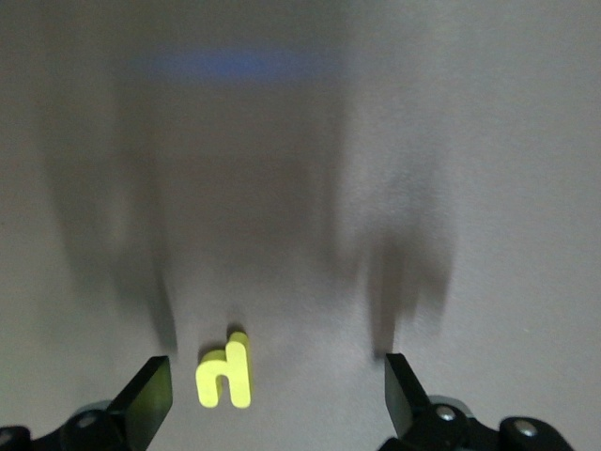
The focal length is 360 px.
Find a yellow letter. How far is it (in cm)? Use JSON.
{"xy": [230, 362], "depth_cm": 15.1}
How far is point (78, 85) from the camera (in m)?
0.13
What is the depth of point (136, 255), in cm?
14.8
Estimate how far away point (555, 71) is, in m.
0.12
